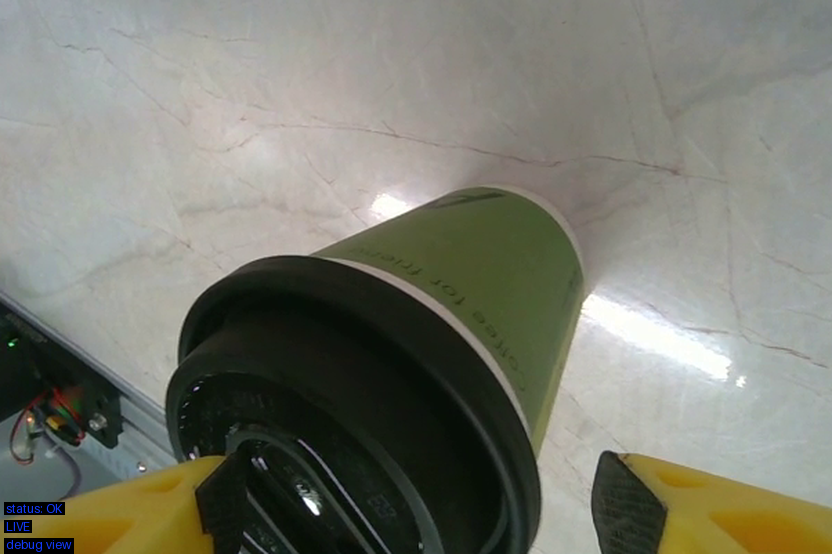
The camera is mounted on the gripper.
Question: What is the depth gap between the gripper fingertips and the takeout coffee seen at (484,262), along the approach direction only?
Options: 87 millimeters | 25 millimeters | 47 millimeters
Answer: 47 millimeters

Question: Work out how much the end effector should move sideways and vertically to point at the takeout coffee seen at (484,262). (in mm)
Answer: right by 16 millimeters / up by 20 millimeters

